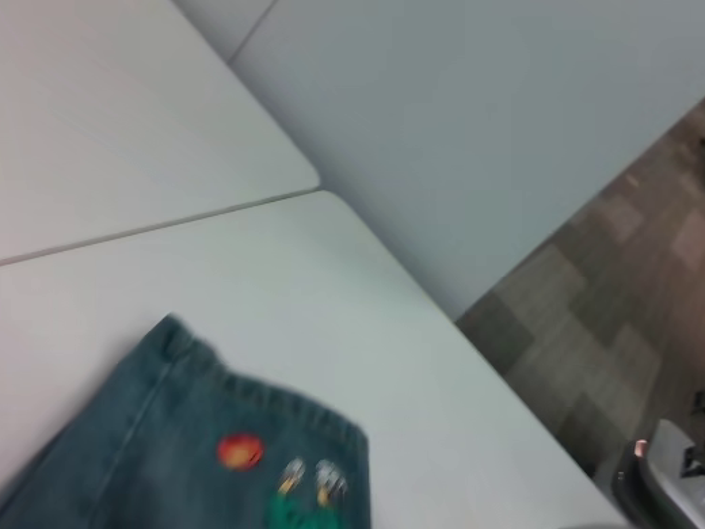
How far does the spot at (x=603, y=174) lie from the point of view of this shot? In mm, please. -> 794 mm.
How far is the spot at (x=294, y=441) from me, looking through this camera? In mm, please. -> 555 mm.
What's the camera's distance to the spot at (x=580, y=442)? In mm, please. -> 2180 mm.
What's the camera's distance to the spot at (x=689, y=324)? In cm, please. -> 346.4 cm.
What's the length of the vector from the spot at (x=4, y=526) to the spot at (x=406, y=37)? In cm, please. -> 61.6 cm.
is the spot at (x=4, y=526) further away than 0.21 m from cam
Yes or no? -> Yes.
